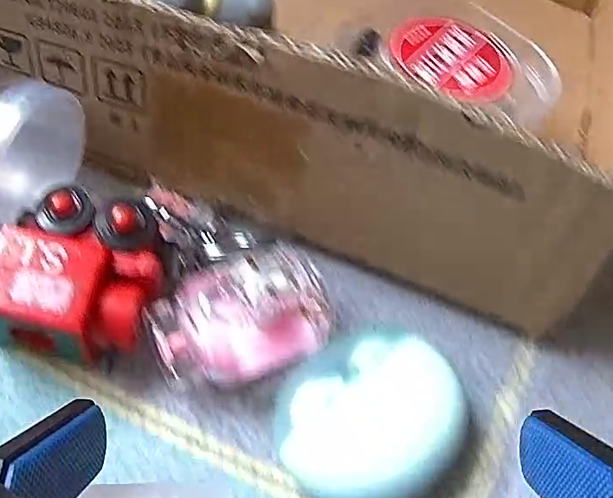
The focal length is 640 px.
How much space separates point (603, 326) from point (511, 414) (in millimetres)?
59

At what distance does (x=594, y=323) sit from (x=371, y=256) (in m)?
0.092

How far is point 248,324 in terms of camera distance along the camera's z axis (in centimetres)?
18.0

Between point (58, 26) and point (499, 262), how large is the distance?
0.515 ft

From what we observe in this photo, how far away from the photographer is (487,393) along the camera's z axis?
20.2cm

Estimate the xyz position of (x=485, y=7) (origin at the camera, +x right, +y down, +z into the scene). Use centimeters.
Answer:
(9.7, -13.3, 32.6)

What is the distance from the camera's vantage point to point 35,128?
0.184 metres

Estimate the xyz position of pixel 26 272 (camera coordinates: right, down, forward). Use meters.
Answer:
(-0.080, 0.007, 0.172)

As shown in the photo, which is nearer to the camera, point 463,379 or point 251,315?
point 251,315

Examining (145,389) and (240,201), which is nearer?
(145,389)

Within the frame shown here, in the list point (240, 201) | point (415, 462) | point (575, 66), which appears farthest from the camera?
point (575, 66)

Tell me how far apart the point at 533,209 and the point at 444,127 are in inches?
1.36

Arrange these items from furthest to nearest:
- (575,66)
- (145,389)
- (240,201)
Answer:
1. (575,66)
2. (240,201)
3. (145,389)

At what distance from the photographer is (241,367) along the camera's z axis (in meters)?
0.180

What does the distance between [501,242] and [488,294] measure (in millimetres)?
26

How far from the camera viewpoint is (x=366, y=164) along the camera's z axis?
18.3 centimetres

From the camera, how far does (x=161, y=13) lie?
170 mm

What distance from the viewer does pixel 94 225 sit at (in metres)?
0.186

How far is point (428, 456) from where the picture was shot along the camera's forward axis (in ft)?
0.550

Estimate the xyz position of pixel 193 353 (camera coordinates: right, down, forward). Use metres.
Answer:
(-0.032, 0.029, 0.178)

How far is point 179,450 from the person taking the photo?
0.580ft

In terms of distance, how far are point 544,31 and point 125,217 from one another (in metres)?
0.255

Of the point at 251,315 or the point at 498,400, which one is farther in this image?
the point at 498,400
